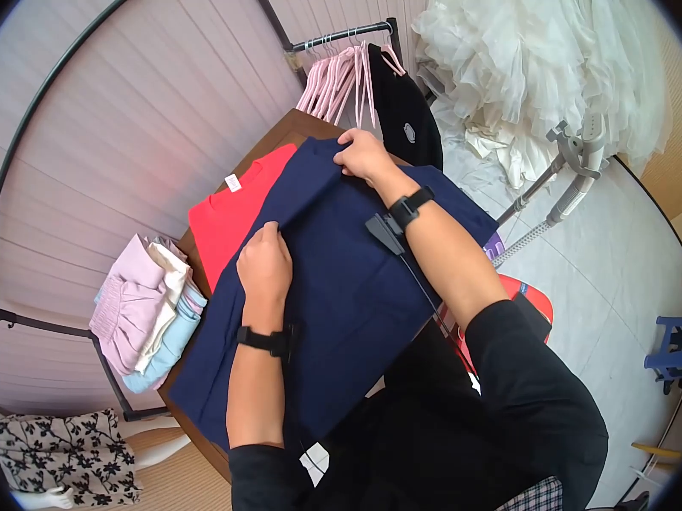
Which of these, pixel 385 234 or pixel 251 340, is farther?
pixel 385 234

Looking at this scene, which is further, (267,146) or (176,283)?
(267,146)

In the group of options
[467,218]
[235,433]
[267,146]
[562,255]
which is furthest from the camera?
[562,255]

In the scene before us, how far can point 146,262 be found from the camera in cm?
39.3

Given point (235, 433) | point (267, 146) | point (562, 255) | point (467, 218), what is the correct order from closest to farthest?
point (235, 433) → point (467, 218) → point (267, 146) → point (562, 255)

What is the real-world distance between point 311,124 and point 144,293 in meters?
0.512

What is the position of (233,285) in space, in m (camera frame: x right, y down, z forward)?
(-0.194, 0.055, 0.448)

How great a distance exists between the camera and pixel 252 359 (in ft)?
0.982

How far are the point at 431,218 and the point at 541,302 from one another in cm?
55.7

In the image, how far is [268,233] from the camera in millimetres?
349

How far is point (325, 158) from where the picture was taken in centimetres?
44.5

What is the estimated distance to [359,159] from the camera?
1.187 feet

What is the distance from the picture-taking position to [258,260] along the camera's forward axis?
0.332 m

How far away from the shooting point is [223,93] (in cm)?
47.6

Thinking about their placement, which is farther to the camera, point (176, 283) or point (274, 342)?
point (176, 283)

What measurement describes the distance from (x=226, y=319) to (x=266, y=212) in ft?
0.680

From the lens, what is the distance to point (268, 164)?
0.529 meters

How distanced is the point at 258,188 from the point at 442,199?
35.3 centimetres

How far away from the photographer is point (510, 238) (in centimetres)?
104.4

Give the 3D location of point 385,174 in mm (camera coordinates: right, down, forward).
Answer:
(61, -109, 343)

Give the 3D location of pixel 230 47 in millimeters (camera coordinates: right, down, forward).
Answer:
(-241, -460, 408)

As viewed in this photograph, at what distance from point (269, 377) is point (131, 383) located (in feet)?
1.399

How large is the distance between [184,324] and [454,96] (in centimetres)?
126.0
